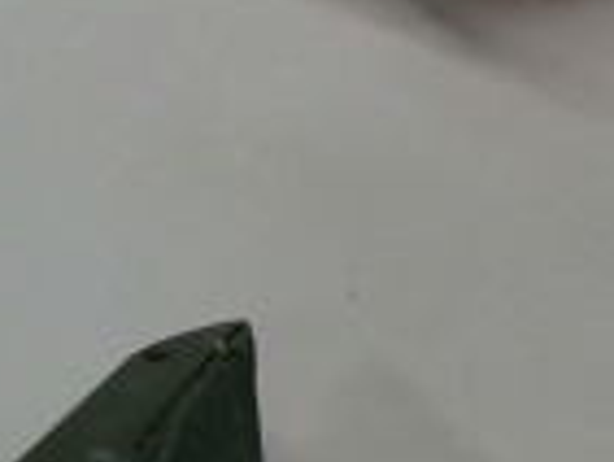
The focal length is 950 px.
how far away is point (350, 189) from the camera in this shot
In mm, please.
~145 millimetres.
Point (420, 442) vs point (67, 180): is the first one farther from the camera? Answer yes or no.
No.
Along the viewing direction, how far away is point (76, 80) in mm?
~164 millimetres.
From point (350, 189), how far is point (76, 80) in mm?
~49 millimetres.
